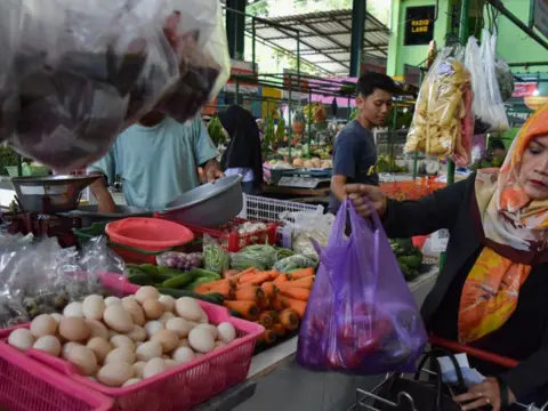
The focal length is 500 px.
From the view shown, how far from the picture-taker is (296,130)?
9.08 meters

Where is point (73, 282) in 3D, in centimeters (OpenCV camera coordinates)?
(-65, 25, 167)

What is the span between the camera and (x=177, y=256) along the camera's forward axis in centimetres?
232

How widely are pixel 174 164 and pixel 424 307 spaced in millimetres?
2088

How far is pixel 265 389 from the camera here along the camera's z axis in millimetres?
1777

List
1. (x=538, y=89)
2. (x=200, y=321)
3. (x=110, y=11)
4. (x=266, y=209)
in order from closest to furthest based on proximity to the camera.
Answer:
(x=110, y=11), (x=200, y=321), (x=266, y=209), (x=538, y=89)

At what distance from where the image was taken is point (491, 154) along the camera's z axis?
8.09 m

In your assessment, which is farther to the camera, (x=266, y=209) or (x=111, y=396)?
(x=266, y=209)

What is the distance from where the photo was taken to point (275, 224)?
10.0 feet

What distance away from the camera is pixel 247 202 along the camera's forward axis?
421cm

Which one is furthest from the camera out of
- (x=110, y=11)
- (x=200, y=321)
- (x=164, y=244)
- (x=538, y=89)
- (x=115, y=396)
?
(x=538, y=89)

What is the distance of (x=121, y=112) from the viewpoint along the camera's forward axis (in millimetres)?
658

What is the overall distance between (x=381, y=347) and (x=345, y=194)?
0.55 meters

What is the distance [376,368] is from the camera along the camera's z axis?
5.24 feet

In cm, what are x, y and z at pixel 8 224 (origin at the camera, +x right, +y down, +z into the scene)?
(-128, 9, 248)

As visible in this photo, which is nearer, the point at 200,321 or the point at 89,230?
the point at 200,321

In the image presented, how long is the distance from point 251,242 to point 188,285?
0.71 metres

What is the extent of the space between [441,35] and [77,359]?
17223 millimetres

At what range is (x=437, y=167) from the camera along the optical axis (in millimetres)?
7729

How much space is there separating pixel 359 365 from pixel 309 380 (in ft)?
1.56

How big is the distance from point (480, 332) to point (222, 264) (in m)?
1.18

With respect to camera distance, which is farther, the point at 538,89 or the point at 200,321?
the point at 538,89

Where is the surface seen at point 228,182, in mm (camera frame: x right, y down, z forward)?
(-266, -139, 2992)
